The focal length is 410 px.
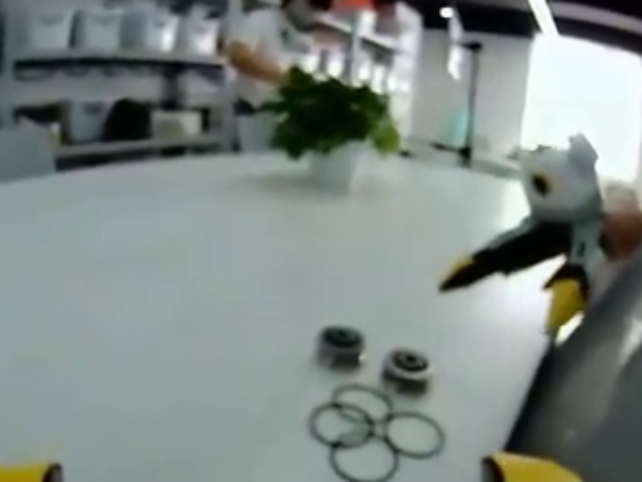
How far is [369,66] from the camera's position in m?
3.99

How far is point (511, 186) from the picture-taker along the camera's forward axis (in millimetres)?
1665

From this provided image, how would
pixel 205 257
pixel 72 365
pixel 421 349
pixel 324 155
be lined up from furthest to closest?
1. pixel 324 155
2. pixel 205 257
3. pixel 421 349
4. pixel 72 365

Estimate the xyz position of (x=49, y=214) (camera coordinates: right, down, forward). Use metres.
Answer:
(-0.486, -0.057, 0.624)

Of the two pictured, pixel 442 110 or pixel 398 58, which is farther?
pixel 442 110

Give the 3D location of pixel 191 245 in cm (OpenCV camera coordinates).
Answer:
(-17.6, 0.5, 54.3)

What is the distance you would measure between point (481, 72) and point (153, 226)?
204.81 inches

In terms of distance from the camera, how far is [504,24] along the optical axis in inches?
172.74

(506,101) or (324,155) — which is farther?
(506,101)

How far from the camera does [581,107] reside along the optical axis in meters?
4.00

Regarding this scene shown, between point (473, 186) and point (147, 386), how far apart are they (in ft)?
4.68

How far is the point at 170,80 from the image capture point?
2.70m

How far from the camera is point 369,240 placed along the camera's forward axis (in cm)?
65.9

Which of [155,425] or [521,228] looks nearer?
[155,425]

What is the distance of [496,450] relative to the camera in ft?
0.80

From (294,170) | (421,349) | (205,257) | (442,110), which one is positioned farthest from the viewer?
(442,110)

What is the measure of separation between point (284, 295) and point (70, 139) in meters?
2.17

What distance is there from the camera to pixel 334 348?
1.050 ft

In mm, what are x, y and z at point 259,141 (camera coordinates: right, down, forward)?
(-229, -383, 1532)

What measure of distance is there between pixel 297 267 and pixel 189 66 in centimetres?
265.8

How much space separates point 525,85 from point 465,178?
3781 mm

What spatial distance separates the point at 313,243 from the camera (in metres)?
0.61

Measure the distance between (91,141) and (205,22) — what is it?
3.338ft
